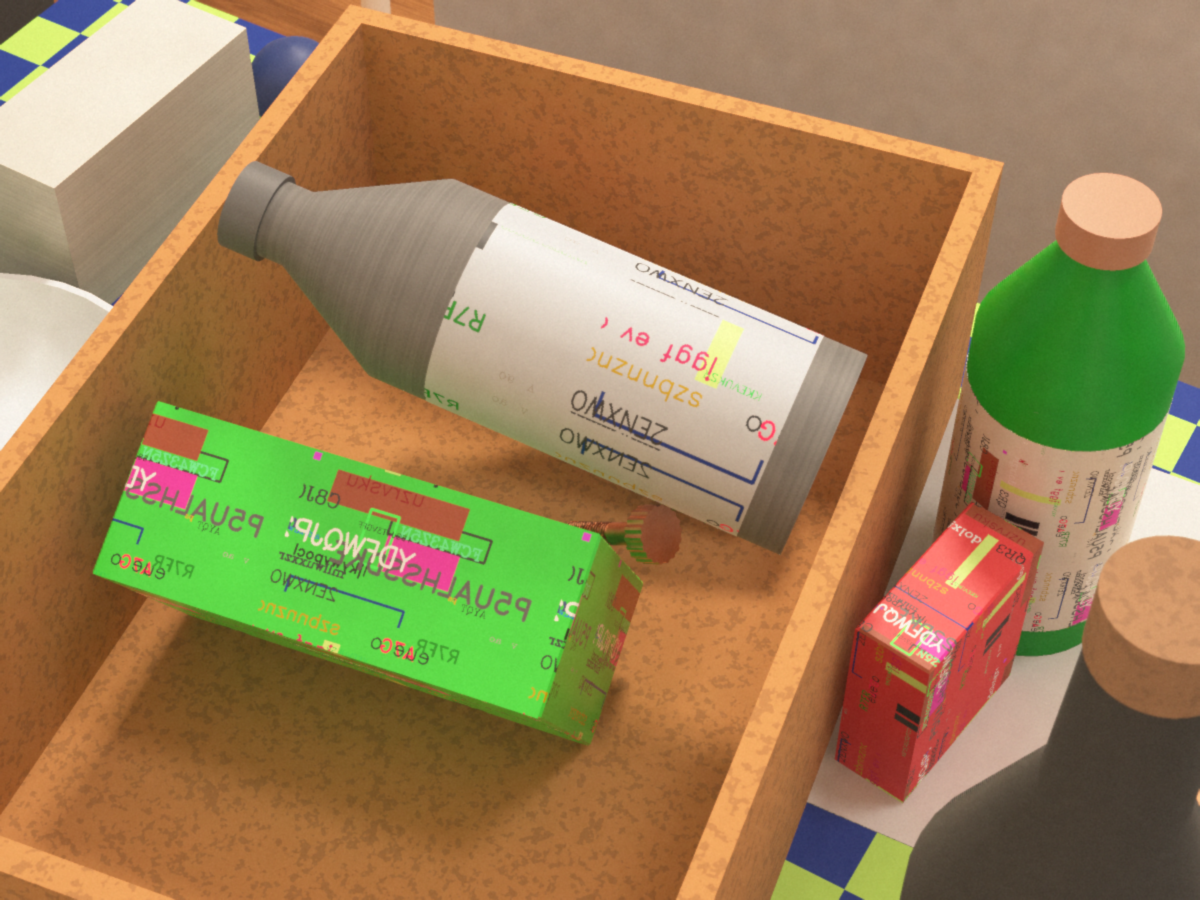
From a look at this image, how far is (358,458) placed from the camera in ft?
2.63

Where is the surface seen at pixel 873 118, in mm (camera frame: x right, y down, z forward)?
(162, -196, 1220)

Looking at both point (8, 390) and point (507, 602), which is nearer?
point (507, 602)

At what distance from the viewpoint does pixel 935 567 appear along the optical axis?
0.67 meters

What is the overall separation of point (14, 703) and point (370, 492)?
0.462 ft

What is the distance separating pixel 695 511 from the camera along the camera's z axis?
0.65 metres

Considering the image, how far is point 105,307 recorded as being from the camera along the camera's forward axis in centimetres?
80.9

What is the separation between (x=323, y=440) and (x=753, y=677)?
0.20 metres

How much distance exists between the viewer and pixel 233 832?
0.69 meters

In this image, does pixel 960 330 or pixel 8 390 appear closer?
pixel 960 330

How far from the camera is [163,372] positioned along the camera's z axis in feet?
2.35

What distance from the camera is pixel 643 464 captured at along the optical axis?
637 mm

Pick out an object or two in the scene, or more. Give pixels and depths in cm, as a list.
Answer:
- bottle (561, 342): 62.9 cm
- bolt (642, 533): 65.4 cm

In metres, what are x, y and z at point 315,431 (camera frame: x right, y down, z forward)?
(-0.112, -0.007, 0.810)

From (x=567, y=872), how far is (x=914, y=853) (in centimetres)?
22.8

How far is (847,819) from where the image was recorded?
69.6 centimetres

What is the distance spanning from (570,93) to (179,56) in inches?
7.14

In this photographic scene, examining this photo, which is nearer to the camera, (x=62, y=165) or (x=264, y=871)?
(x=264, y=871)
